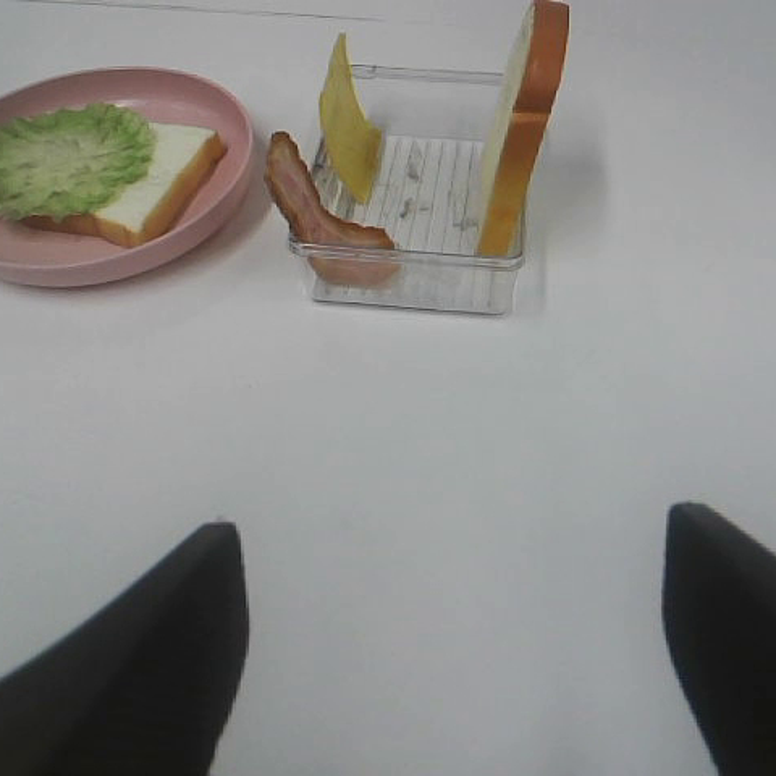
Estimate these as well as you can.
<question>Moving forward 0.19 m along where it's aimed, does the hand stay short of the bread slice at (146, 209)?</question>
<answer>yes</answer>
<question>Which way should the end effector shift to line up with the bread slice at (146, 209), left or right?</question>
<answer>left</answer>
